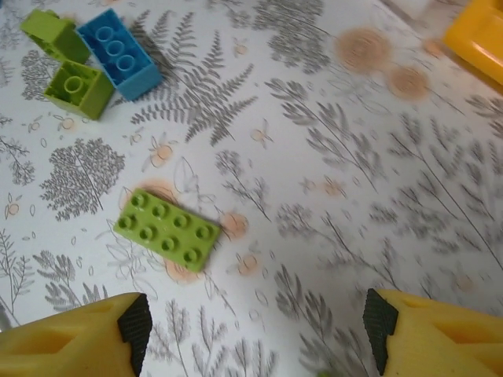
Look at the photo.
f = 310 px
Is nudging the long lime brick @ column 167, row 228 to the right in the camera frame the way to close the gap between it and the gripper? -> yes
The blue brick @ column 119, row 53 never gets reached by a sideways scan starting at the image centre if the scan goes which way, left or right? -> right
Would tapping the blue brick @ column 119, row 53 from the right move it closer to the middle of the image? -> no
